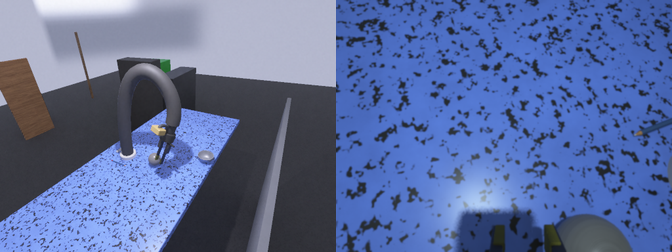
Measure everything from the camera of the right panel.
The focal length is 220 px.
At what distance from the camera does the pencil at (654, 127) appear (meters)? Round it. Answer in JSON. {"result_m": 0.27}
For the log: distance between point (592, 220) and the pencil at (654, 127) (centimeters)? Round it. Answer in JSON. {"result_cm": 16}
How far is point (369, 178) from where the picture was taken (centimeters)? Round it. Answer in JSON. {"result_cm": 23}
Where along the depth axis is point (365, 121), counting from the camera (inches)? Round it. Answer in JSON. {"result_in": 10}
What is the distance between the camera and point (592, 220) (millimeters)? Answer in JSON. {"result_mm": 181}
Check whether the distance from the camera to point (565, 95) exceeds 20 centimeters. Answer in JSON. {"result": true}
